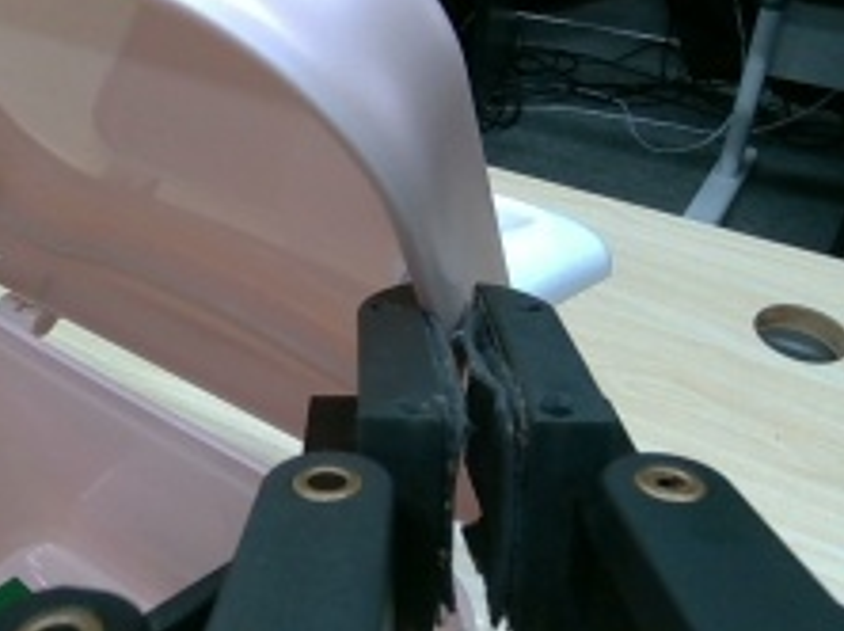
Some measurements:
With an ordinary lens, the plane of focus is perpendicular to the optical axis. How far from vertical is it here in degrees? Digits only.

39

